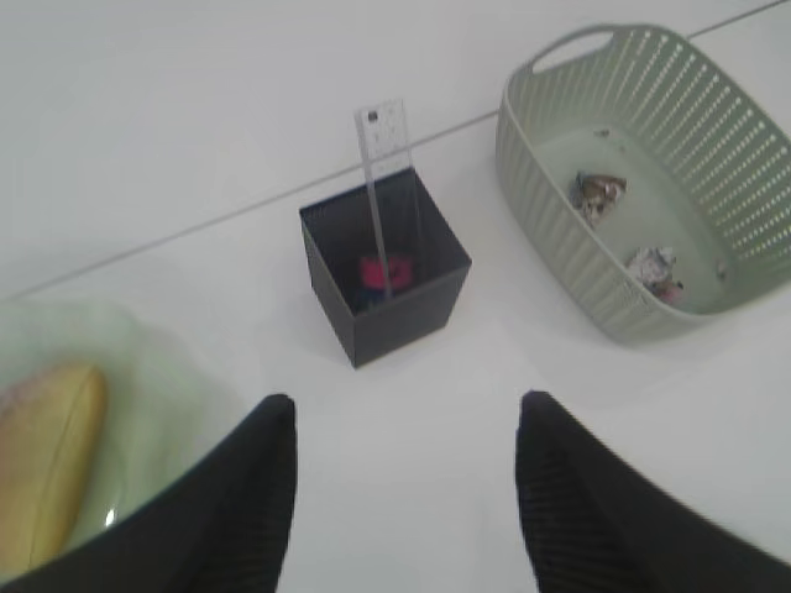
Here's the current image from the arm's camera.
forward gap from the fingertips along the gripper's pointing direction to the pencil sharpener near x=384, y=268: 9.7 inches
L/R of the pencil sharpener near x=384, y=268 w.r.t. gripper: left
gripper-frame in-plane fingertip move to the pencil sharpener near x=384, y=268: 0.4 inches left; 2.2 inches down
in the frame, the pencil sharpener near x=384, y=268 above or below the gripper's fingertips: above
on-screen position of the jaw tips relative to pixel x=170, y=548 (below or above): above
